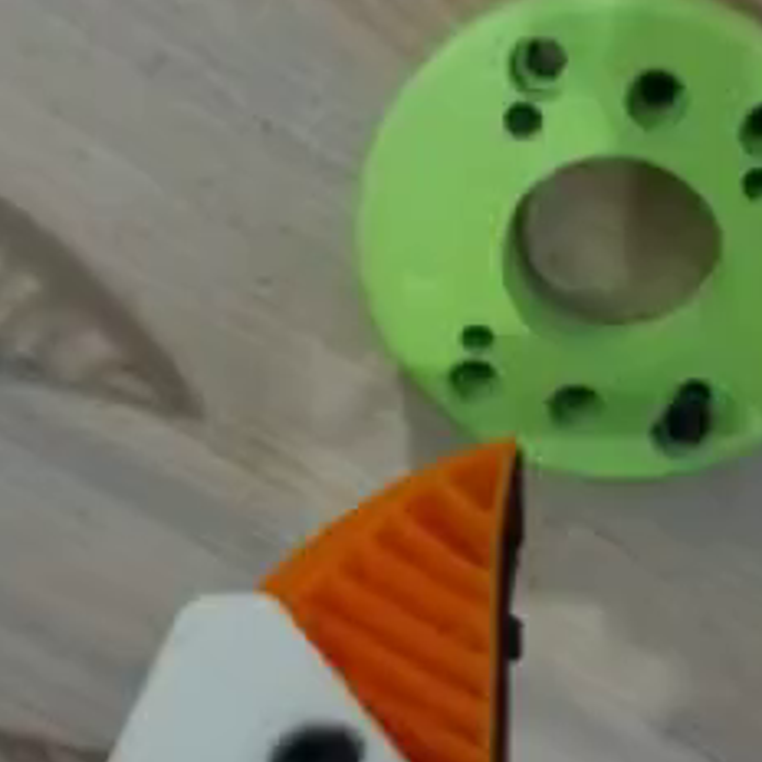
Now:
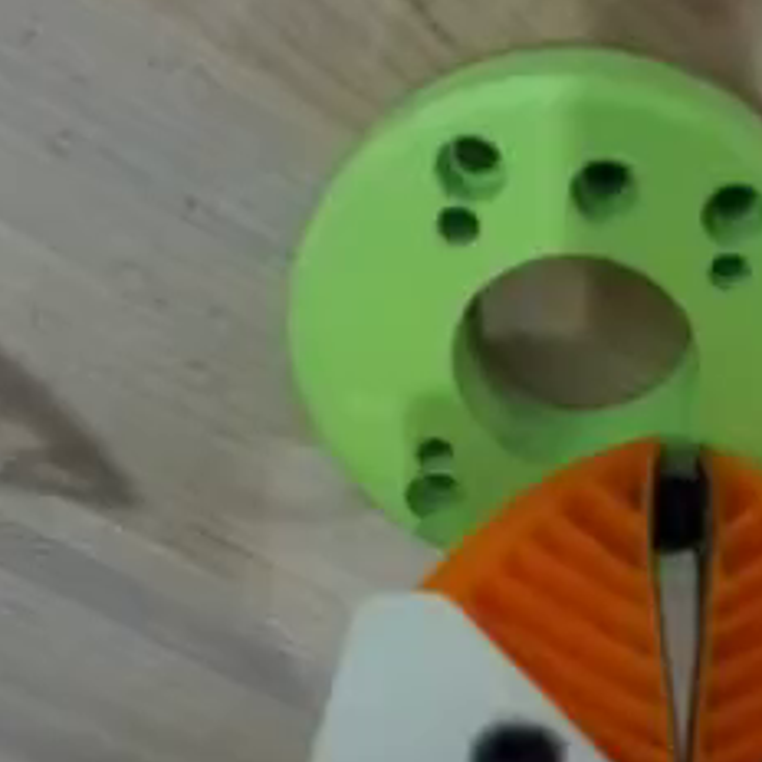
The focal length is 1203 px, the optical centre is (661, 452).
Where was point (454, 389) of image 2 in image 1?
[503, 285]
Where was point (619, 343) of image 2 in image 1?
[647, 266]
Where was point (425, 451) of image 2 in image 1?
[470, 339]
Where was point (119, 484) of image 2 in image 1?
[185, 394]
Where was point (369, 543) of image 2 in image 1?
[411, 457]
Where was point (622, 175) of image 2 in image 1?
[673, 85]
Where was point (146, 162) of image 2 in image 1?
[229, 88]
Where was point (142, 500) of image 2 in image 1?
[205, 411]
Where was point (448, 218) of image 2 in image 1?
[515, 112]
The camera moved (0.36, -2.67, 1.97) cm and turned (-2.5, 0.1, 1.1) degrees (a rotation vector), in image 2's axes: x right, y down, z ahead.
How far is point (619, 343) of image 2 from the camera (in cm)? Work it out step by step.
Match in image 1: (647, 266)
Lens distortion: small
Without the rotation = (647, 266) rotated by (2.5, -0.1, -1.1) degrees = (641, 212)
Disparity in y = 212 - 343 = -131 px
Pixels from centre = 212 - 452 = -240 px
Depth = (focal length * move down - pixels from centre * move ahead) / disparity = (1203 * (-2.67) - (-240) * 1.97) / (-131) = (-3212.01 - (-472.8)) / (-131) = -2739.21 / (-131) = 20.9 cm
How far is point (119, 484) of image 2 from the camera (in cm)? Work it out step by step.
Match in image 1: (185, 394)
Lens distortion: small
Without the rotation = (185, 394) rotated by (2.5, -0.1, -1.1) degrees = (180, 350)
Disparity in y = 350 - 484 = -134 px
Pixels from centre = 350 - 452 = -102 px
Depth = (focal length * move down - pixels from centre * move ahead) / disparity = (1203 * (-2.67) - (-102) * 1.97) / (-134) = (-3212.01 - (-200.94)) / (-134) = -3011.07 / (-134) = 22.5 cm
